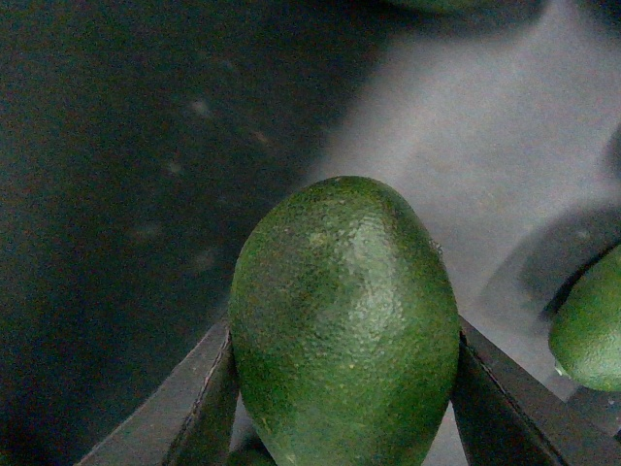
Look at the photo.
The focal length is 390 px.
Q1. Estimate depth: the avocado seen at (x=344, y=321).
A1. Approximately 7.4 cm.

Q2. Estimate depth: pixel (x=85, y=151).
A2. Approximately 23.9 cm.

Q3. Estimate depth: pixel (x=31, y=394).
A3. Approximately 27.1 cm.

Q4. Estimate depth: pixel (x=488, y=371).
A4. Approximately 7.6 cm.

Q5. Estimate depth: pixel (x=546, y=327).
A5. Approximately 19.3 cm.

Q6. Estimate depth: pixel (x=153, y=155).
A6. Approximately 22.8 cm.

